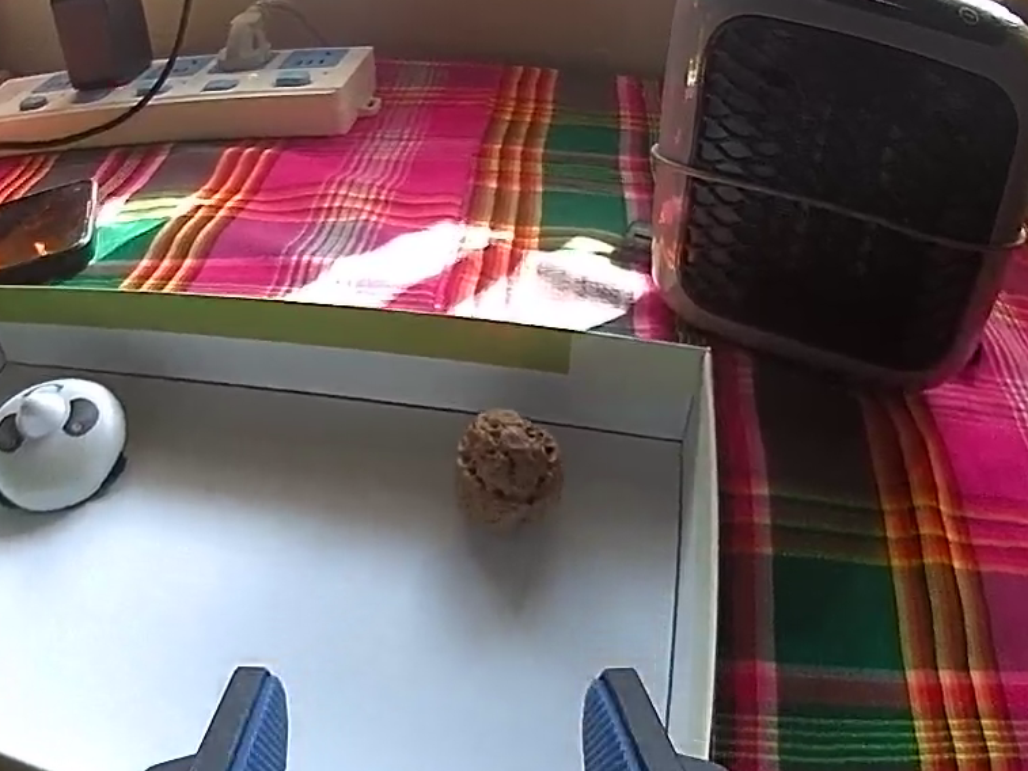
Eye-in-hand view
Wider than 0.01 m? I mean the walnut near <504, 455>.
Yes

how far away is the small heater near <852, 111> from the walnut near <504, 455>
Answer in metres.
0.135

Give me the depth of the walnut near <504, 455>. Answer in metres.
0.197

